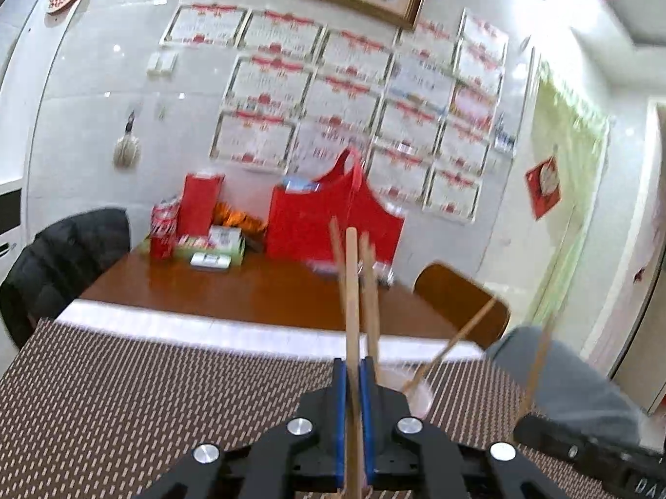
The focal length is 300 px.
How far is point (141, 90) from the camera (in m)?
0.656
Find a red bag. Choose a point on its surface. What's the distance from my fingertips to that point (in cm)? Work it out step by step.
Where the fingertips would meet: pixel (348, 369), depth: about 13.1 cm
Red bag: pixel (299, 217), depth: about 84.3 cm
Ahead = object depth - fingertip depth = 84.3 - 13.1 = 71.2 cm
Right of the fingertips: about -14.4 cm
Down from the fingertips: about -24.9 cm
Distance = sqrt(ahead^2 + right^2 + down^2) = sqrt(71.2^2 + (-14.4)^2 + (-24.9)^2) = 76.8 cm
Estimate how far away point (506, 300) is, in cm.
172.3
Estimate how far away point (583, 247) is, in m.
1.649
